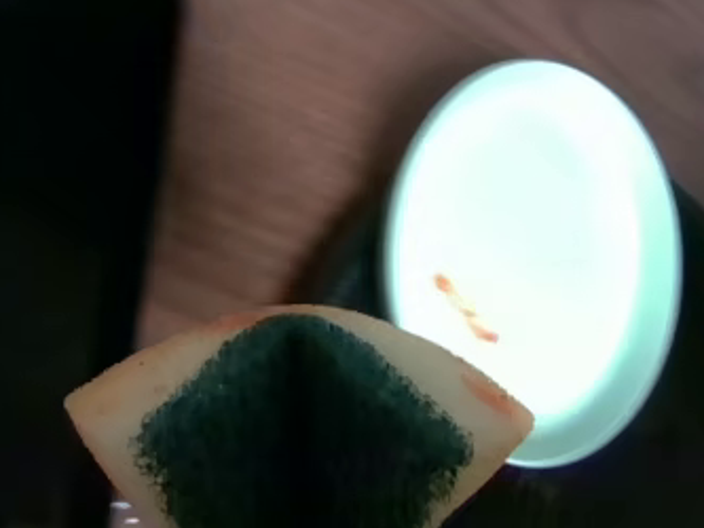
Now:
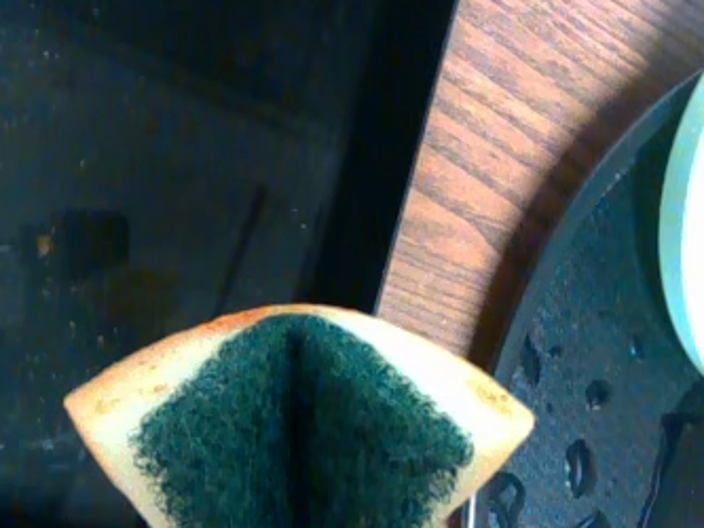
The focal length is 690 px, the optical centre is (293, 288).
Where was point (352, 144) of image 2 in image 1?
[110, 284]
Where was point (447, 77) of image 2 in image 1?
[191, 217]
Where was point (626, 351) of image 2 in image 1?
hidden
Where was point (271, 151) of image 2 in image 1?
[38, 298]
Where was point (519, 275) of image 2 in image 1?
hidden
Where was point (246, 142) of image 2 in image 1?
[14, 294]
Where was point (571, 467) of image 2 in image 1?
out of view
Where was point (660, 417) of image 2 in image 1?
hidden
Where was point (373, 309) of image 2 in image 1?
hidden
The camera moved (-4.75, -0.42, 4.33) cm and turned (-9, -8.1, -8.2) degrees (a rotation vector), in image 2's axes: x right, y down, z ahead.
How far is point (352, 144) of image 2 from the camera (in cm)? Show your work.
Match in image 1: (110, 284)
Lens distortion: small
Corrected for the turn = (110, 284) rotated by (9, 8.1, 8.2) degrees = (219, 157)
Shift in x = 219 - 352 = -133 px
Pixels from centre = 219 - 293 = -74 px
Depth = (focal length * move right - pixels from centre * move ahead) / shift = (690 * (-4.75) - (-74) * 4.33) / (-133) = (-3277.5 - (-320.42)) / (-133) = -2957.08 / (-133) = 22.2 cm
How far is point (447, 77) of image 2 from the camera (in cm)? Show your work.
Match in image 1: (191, 217)
Lens distortion: small
Corrected for the turn = (191, 217) rotated by (9, 8.1, 8.2) degrees = (307, 99)
Shift in x = 307 - 447 = -140 px
Pixels from centre = 307 - 293 = 14 px
Depth = (focal length * move right - pixels from centre * move ahead) / shift = (690 * (-4.75) - 14 * 4.33) / (-140) = (-3277.5 - 60.62) / (-140) = -3338.12 / (-140) = 23.8 cm
